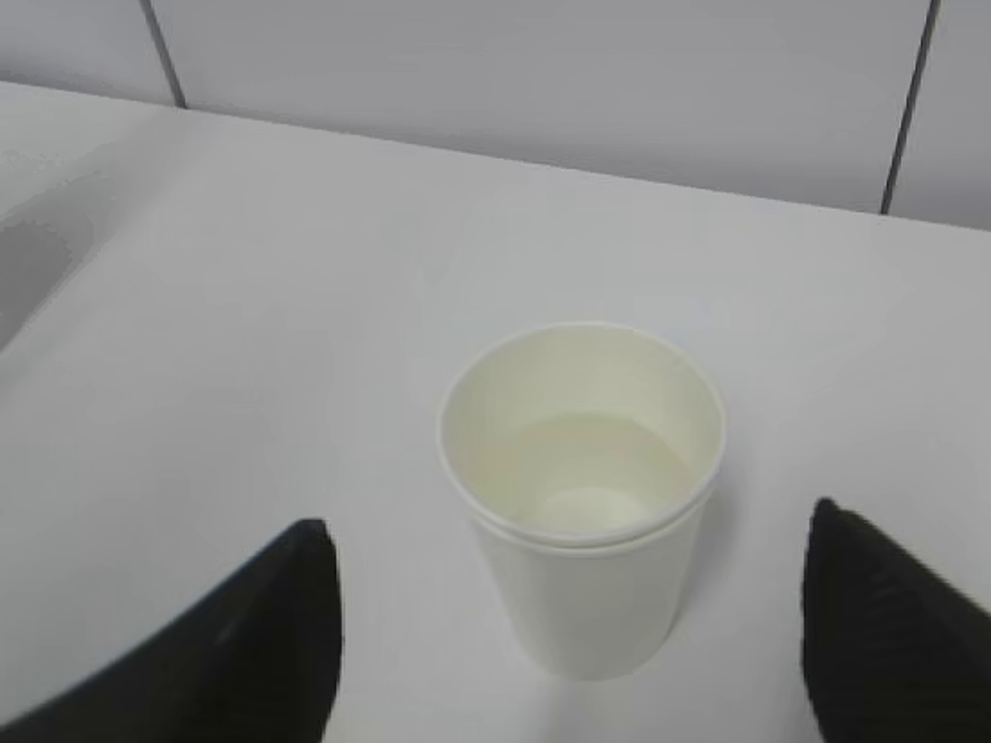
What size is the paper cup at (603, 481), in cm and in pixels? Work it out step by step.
True span ~ 10.0 cm
Edge pixels: (538, 329), (667, 630)
Span in pixels = sqrt((667 - 538)**2 + (630 - 329)**2) = 327 px
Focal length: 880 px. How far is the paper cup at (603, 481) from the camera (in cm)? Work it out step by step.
Distance = focal length * true span / span in pixels = 880 * 10.0 / 327 = 26.9 cm
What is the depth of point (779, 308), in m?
0.385
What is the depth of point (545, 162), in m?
0.483
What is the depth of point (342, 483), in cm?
33.0
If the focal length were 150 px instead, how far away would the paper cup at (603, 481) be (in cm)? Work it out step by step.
Distance = focal length * true span / span in pixels = 150 * 10.0 / 327 = 4.6 cm
